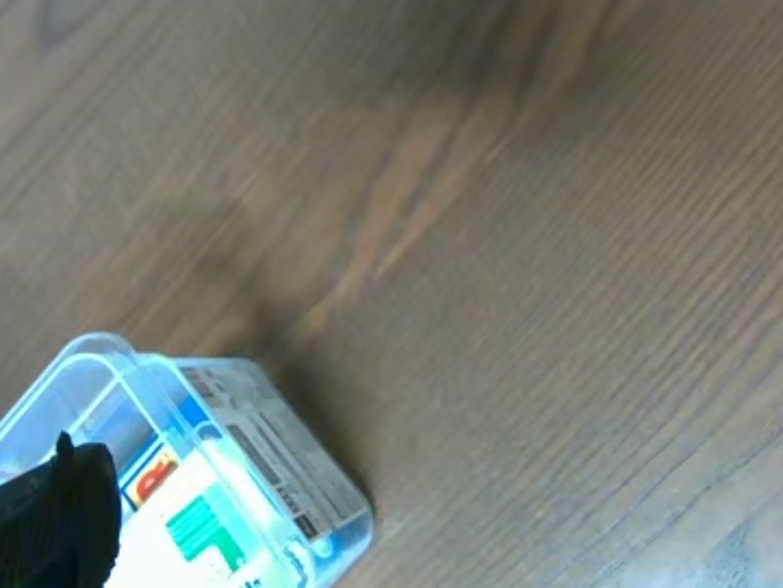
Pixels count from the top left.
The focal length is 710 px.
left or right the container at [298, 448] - Left.
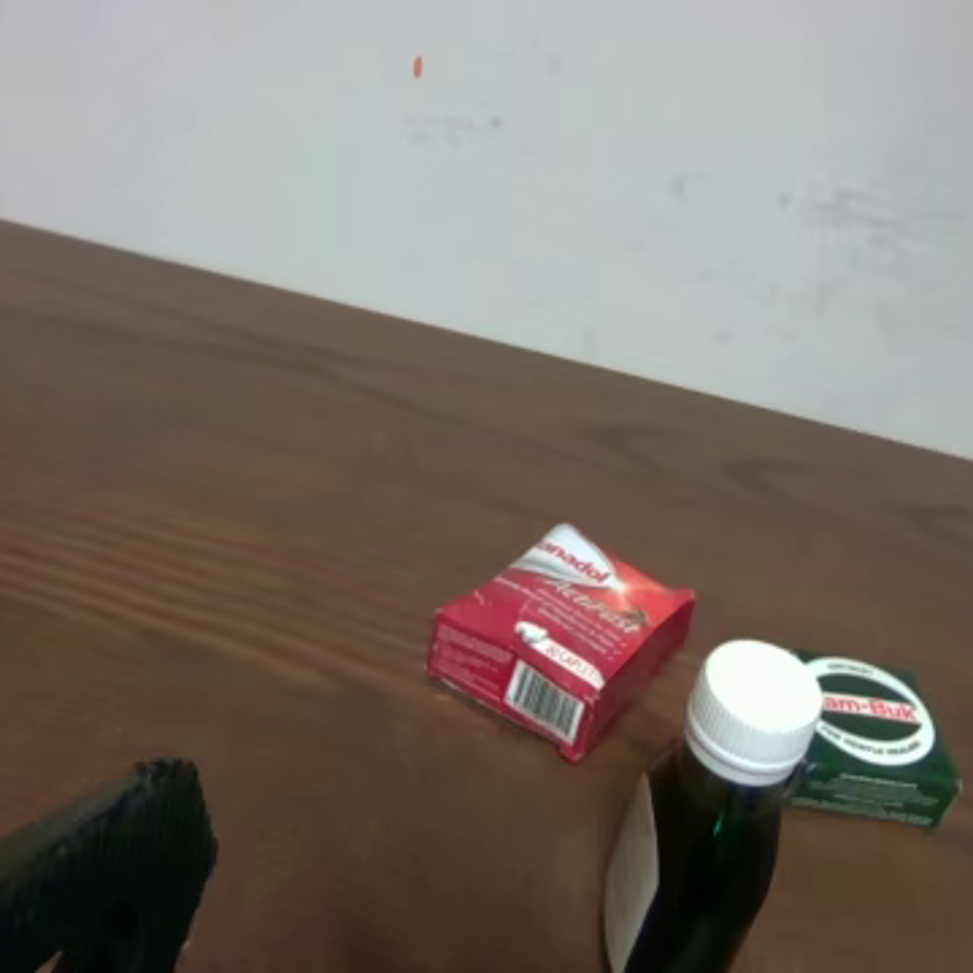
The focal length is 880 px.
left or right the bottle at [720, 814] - Right.
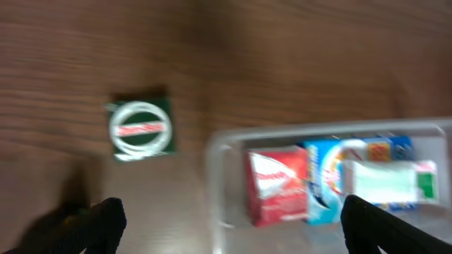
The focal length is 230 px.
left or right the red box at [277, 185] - Right.
